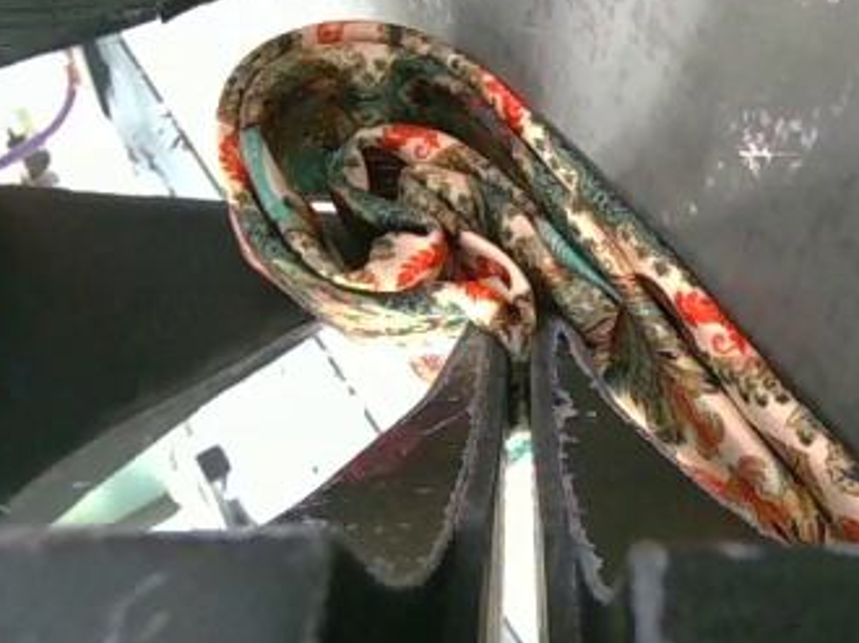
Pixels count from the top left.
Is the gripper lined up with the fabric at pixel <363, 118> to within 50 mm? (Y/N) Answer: Y
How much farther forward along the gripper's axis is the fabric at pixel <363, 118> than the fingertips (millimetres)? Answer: I'd say 31 mm.
